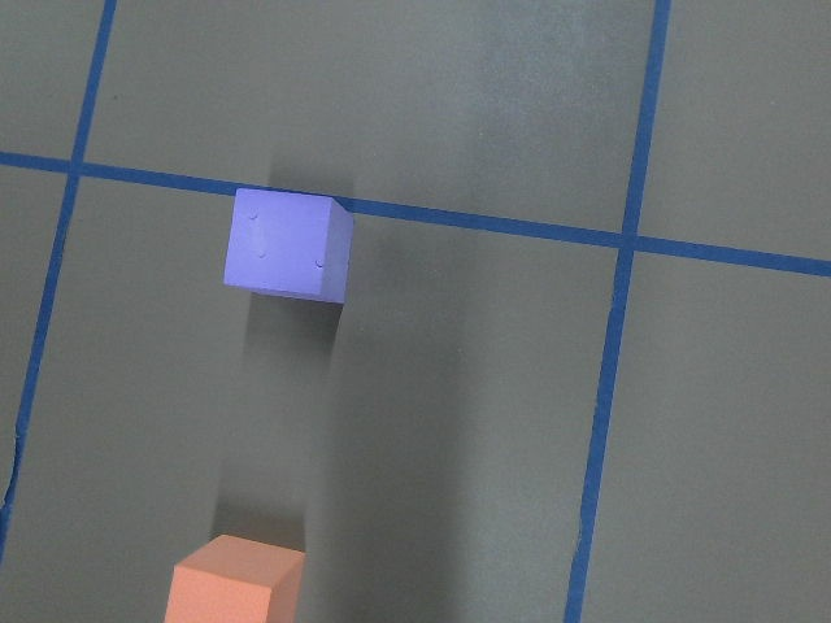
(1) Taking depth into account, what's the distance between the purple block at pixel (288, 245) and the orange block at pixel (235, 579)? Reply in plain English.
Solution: Best guess: 0.197 m.
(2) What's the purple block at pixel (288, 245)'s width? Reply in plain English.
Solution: I'd estimate 0.079 m.
